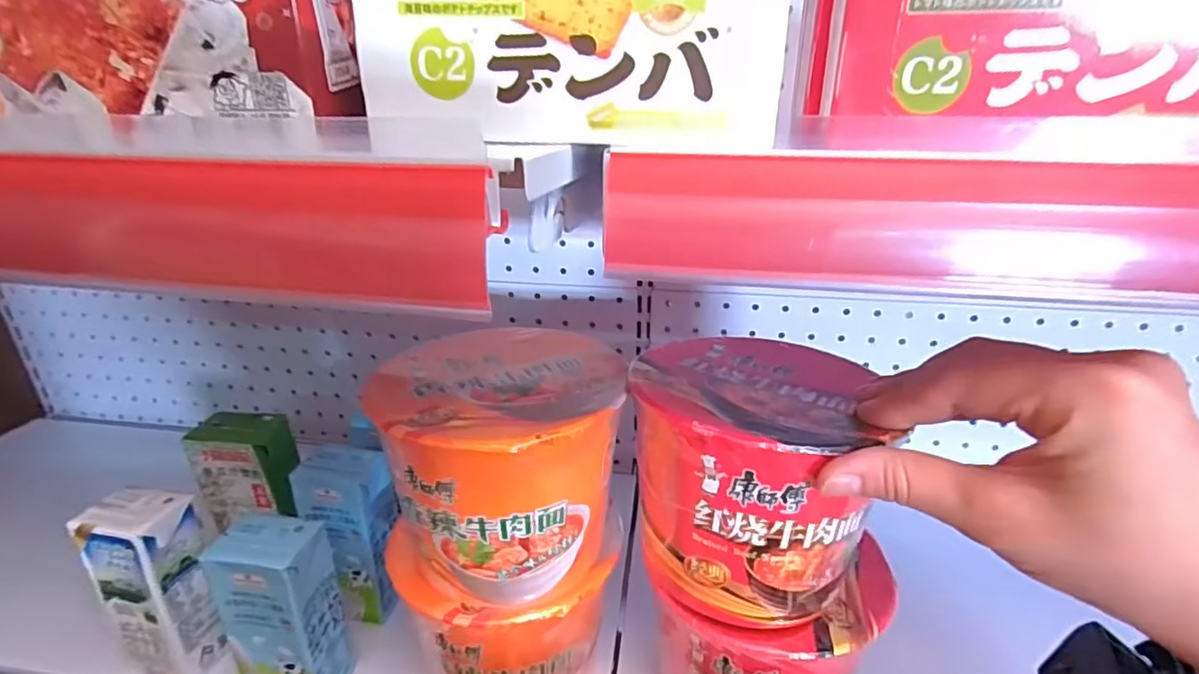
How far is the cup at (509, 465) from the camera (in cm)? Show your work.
Endpoints: (492, 328), (493, 602)
True size: about 14.9 cm
Size in the image = sqrt((493 - 492)^2 + (602 - 328)^2) = 274 px
Focal length: about 570 px
Depth = focal length * true size / size in the image = 570 * 14.9 / 274 = 31.0 cm
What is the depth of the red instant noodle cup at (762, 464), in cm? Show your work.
Endpoints: (765, 339), (765, 628)
True size: about 15.1 cm
Size in the image = 628 - 339 = 289 px
Depth = focal length * true size / size in the image = 570 * 15.1 / 289 = 29.8 cm
